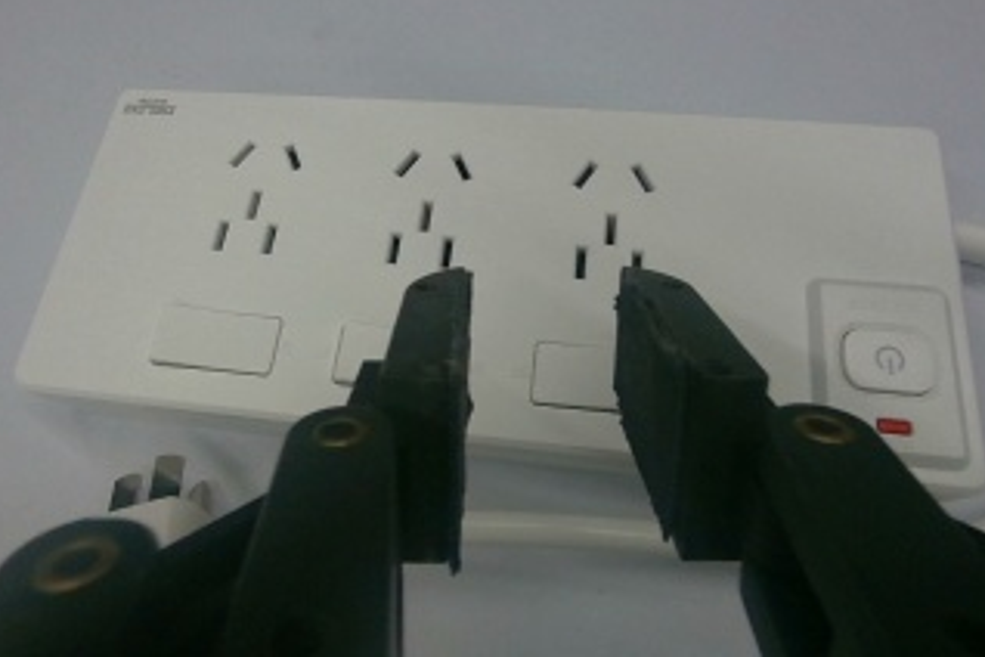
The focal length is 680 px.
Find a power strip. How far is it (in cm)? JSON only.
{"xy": [274, 206], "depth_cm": 16.8}
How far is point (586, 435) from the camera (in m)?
0.138
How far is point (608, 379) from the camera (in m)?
0.142
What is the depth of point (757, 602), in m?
0.071
